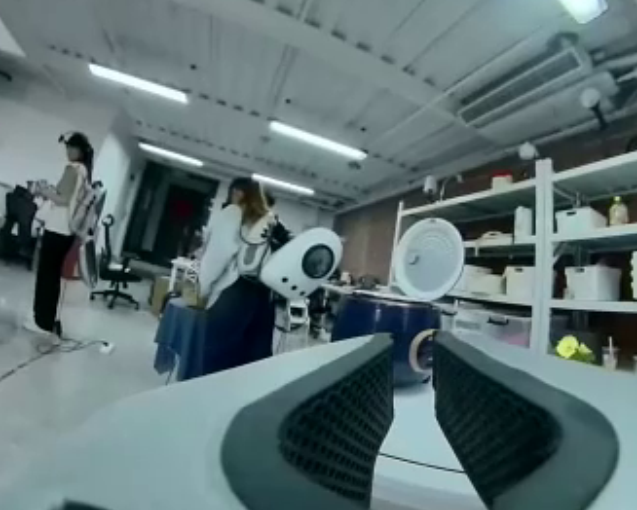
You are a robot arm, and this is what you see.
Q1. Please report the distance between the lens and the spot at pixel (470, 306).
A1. 2.15 metres

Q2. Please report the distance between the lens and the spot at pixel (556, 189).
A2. 1.59 metres

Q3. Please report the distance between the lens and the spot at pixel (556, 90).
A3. 1.47 metres

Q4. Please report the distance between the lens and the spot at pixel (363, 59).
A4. 2.10 metres

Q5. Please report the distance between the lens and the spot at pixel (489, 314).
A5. 1.81 metres

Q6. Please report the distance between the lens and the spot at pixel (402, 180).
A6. 4.70 metres

